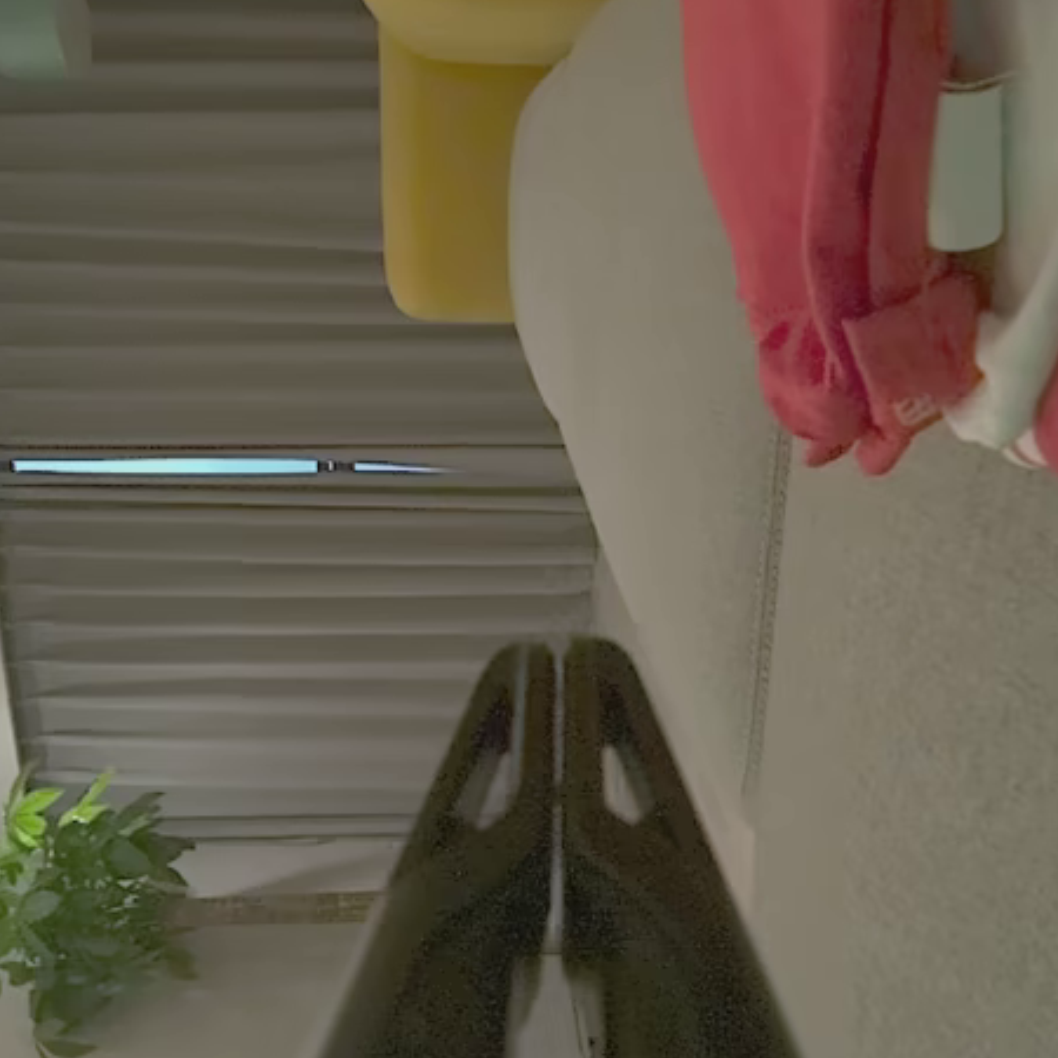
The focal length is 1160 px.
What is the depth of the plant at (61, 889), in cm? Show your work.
Actual span ≈ 65.8 cm
Edges: (5, 811), (133, 988)
Span in the image = √((133 - 5)² + (988 - 811)²) = 218 px
Depth = focal length × actual span / span in the image = 1160 × 65.8 / 218 = 350.1 cm
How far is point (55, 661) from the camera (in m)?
4.000
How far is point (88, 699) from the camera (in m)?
4.051
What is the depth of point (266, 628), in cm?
399.2
